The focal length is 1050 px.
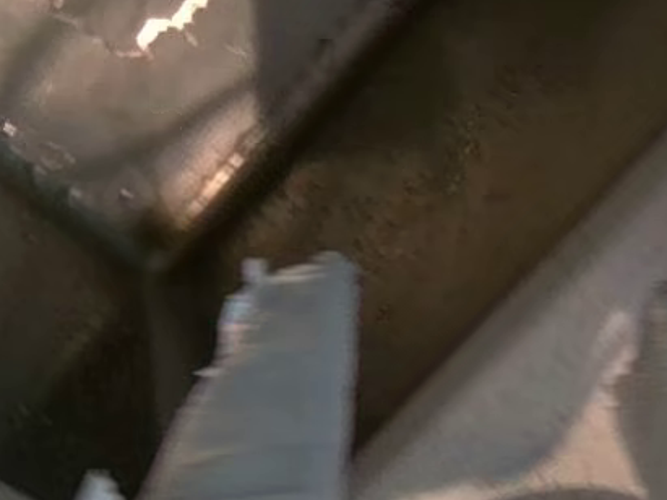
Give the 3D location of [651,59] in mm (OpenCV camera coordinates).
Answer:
(88, -52, 290)

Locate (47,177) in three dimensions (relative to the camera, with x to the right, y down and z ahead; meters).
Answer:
(-0.117, -0.029, 0.445)

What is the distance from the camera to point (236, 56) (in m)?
0.452

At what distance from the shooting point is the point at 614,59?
0.999 feet

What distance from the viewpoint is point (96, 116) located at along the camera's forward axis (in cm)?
44.5

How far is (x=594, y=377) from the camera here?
281 millimetres

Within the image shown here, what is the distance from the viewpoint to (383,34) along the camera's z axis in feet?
1.503

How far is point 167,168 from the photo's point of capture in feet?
1.497

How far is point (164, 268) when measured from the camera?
1.496 feet

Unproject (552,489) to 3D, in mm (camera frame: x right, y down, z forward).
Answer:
(60, 66, 280)

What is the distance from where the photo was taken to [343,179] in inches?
15.90

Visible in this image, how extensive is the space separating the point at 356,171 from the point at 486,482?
0.512 ft

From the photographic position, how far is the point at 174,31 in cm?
44.4
